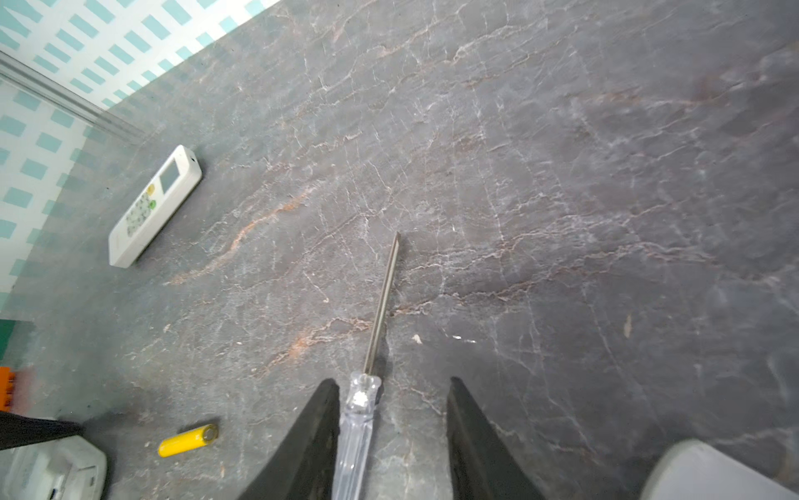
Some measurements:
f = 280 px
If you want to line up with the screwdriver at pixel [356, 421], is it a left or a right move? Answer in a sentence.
To center on the screwdriver at pixel [356, 421], the arm must translate left.
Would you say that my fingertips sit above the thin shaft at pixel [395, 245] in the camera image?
No.
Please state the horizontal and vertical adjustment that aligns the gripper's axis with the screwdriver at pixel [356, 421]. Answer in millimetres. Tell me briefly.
It's 17 mm left and 53 mm down.
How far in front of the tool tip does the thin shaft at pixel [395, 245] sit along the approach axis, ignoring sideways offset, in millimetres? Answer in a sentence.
Moving straight along its axis, the tool tip reaches the level of the thin shaft at pixel [395, 245] after 81 mm.
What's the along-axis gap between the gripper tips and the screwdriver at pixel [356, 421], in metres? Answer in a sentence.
To be level with the screwdriver at pixel [356, 421], the gripper must still advance 0.03 m.
